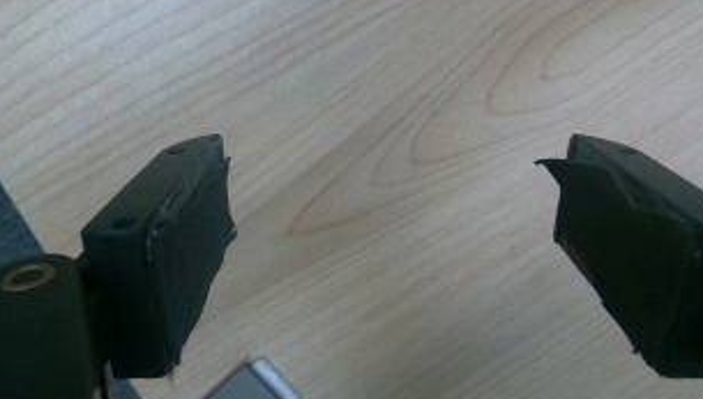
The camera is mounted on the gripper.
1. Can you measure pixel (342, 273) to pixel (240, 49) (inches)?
around 3.2 inches
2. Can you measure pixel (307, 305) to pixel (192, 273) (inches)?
around 3.3 inches
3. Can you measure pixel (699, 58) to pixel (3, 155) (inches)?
around 9.2 inches
